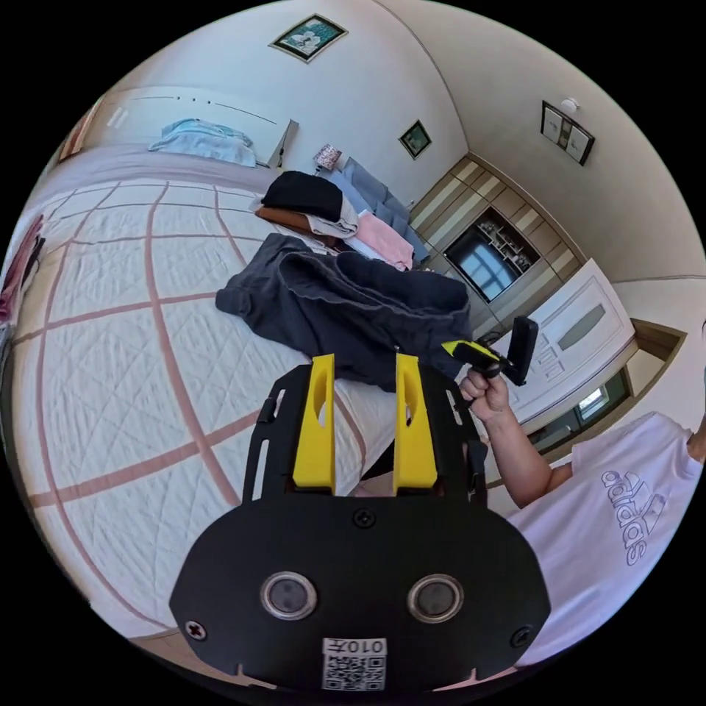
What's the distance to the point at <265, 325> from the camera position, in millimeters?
287 mm
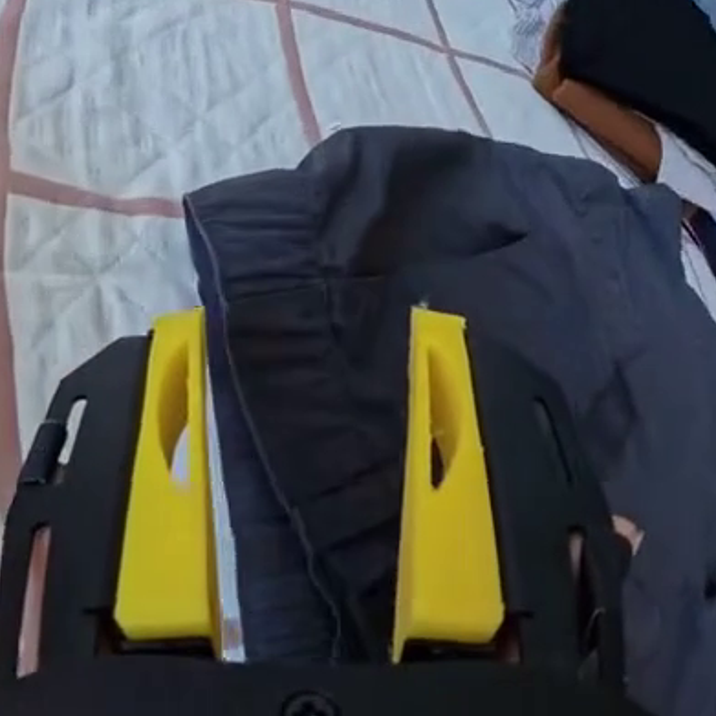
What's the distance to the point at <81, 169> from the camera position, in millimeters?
218 mm
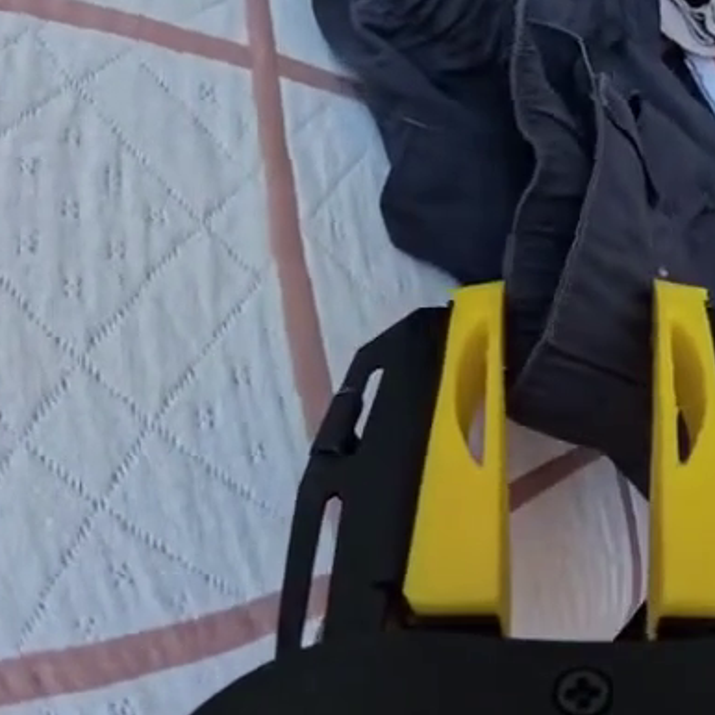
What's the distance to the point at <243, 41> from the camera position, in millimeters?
203 mm
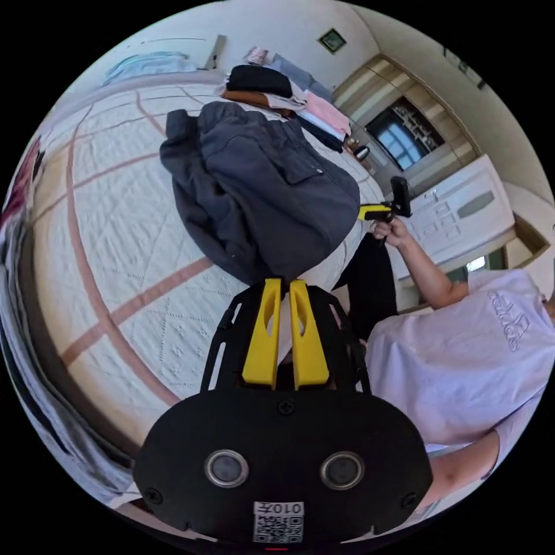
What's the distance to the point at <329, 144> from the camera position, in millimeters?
589 mm
